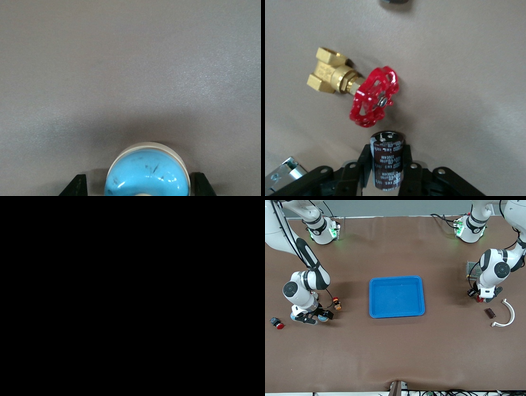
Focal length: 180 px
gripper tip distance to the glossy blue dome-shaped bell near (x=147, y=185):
6 cm
